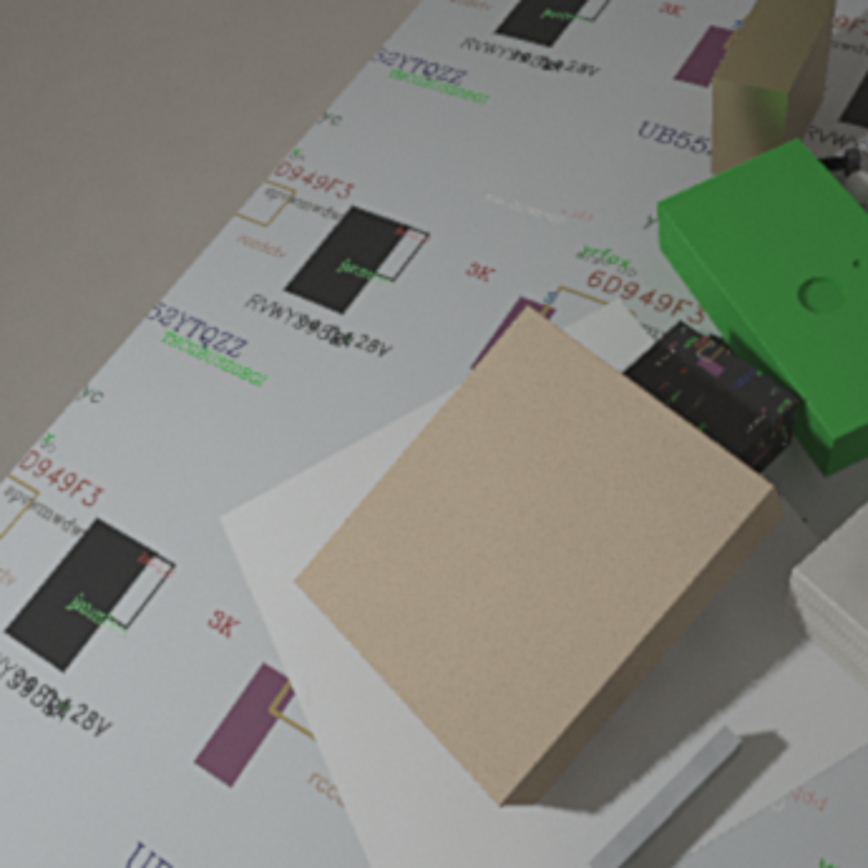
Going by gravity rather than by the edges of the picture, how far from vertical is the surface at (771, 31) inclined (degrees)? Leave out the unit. 90
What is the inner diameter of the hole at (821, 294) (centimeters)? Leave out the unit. 2.6
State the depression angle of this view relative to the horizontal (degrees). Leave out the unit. 55
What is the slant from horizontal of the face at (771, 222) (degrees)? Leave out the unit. 0
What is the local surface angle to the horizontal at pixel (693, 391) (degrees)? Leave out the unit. 0
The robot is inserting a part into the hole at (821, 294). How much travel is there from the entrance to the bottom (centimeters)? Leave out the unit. 0.5
